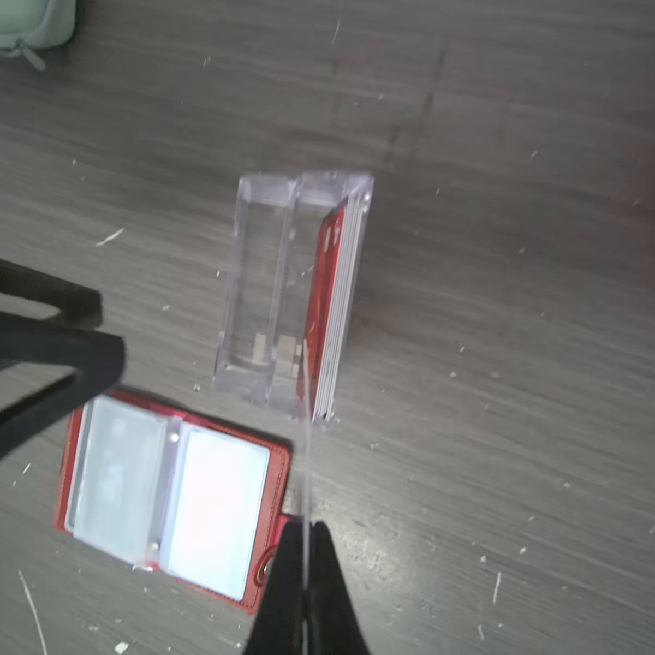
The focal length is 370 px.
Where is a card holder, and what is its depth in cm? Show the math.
Pixel: (173, 483)
Opposite edges: (145, 567), (197, 414)
Span in the image = √((197 - 145)² + (567 - 414)²) = 162 px
Actual span ≈ 10.3 cm
Distance from the camera = focal length · actual span / span in the image = 370 · 10.3 / 162 = 23.5 cm
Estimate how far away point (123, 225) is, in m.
0.25
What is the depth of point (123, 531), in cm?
24.2
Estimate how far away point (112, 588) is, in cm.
26.1
